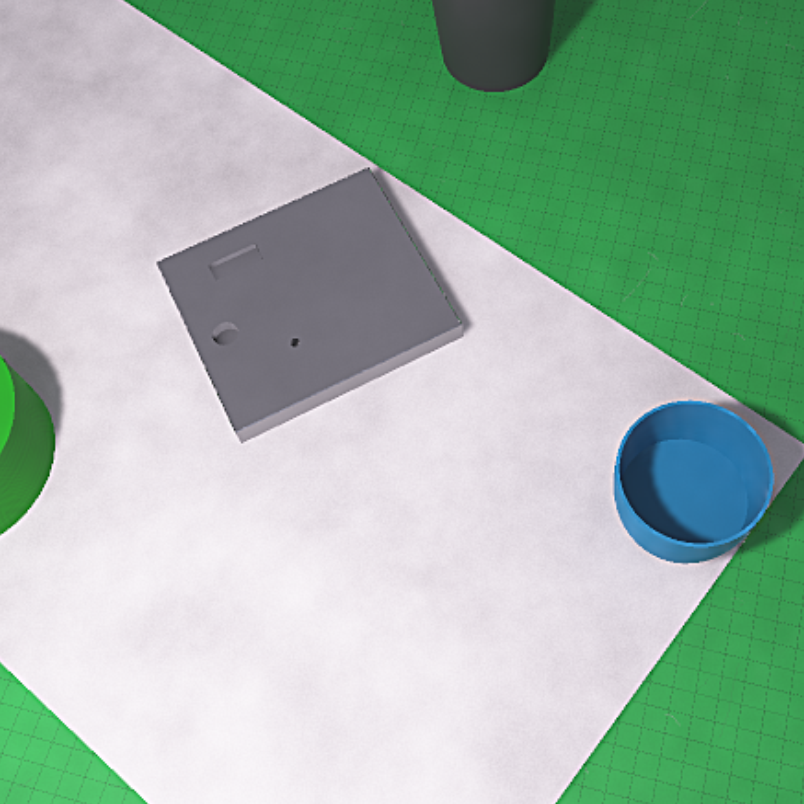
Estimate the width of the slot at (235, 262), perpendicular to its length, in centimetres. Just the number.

1.1

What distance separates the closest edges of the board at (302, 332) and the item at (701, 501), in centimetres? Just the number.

10.5

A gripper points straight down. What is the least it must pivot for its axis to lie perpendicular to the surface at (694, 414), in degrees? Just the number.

88

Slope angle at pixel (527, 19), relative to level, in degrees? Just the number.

87

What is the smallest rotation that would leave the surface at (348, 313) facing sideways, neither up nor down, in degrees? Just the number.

90

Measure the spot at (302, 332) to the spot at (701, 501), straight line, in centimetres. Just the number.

21.3

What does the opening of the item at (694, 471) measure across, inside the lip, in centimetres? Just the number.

6.5

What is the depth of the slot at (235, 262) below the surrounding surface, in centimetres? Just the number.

0.4

